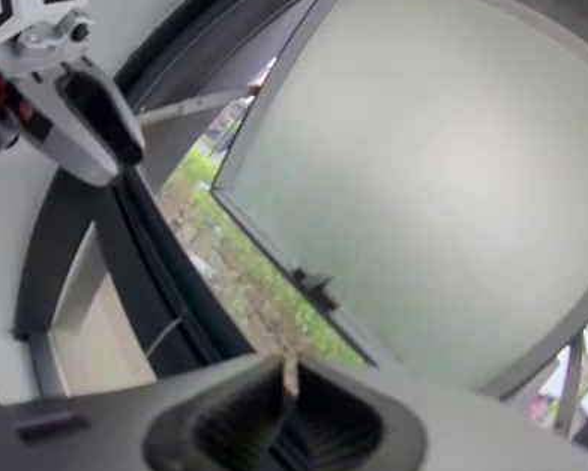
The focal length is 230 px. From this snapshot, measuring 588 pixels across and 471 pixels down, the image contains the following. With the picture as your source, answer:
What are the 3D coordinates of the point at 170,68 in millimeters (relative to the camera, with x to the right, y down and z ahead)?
(-221, -307, 327)

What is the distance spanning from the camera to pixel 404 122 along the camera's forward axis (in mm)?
378

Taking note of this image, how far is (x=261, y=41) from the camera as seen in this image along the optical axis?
44.7 centimetres

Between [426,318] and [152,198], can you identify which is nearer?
[152,198]

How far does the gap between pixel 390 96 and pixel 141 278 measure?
1.645 feet

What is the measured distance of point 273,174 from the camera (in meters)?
0.544

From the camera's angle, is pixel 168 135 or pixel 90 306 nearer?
pixel 168 135

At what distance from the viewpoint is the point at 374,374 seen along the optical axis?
81 millimetres

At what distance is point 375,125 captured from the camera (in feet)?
1.336

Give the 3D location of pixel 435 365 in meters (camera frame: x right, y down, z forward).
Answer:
(0.276, 0.248, 0.357)

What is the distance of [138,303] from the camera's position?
0.207 meters

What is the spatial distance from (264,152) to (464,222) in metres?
0.467

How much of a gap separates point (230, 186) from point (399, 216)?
454 millimetres

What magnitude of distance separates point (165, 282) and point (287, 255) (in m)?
0.341

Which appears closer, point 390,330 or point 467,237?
point 467,237

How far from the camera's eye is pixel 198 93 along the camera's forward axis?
44.0 cm

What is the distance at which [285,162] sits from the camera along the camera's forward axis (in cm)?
52.5
